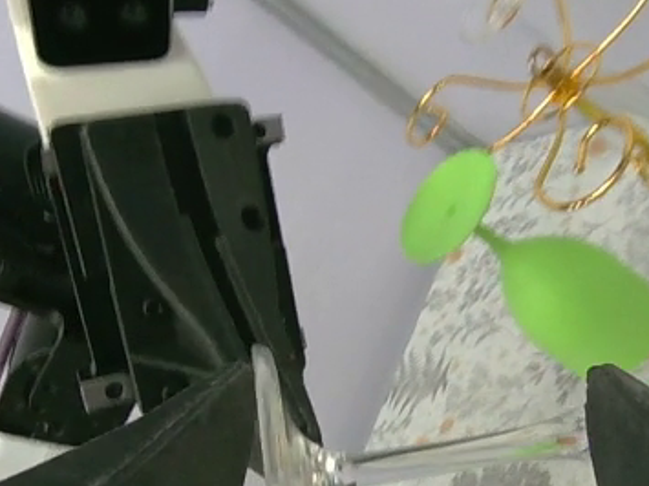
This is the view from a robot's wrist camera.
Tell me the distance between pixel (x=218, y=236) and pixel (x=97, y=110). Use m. 0.058 m.
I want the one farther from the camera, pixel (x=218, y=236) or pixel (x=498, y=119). Pixel (x=498, y=119).
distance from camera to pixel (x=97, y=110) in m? 0.242 m.
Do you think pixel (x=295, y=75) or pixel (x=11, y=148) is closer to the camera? Pixel (x=11, y=148).
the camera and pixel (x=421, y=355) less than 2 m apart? Yes.
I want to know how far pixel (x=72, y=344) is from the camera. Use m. 0.326 m.
